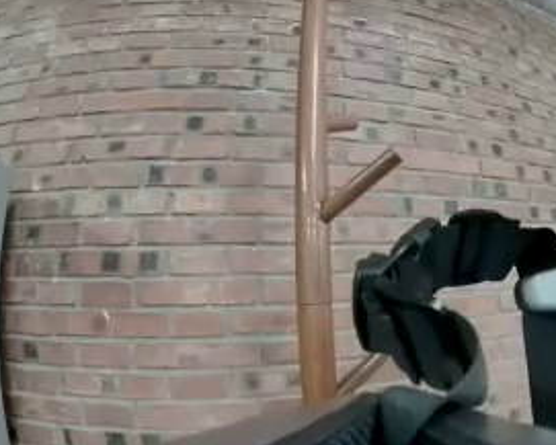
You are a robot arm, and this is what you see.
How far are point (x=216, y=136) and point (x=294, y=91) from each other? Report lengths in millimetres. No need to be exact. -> 205 mm
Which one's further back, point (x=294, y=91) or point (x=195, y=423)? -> Point (x=294, y=91)
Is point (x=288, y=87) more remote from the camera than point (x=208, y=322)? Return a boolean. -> True
